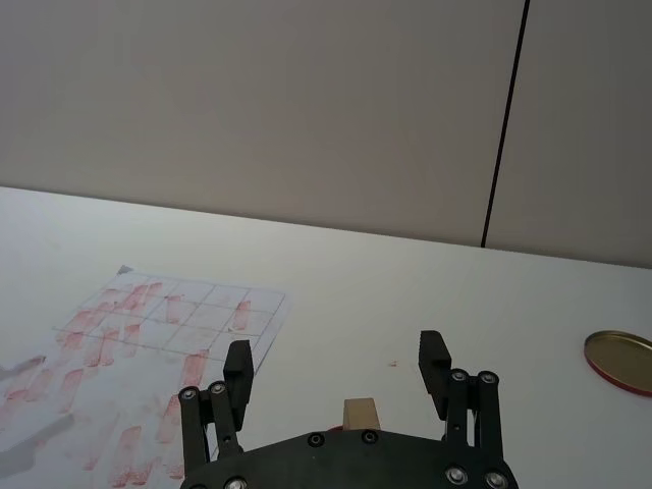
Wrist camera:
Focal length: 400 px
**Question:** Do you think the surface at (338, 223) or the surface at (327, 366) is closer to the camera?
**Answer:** surface at (327, 366)

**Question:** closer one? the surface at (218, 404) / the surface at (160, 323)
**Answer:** surface at (218, 404)

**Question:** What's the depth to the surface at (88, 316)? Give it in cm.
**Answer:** 37.6

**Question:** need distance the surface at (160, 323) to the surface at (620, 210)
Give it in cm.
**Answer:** 46.4

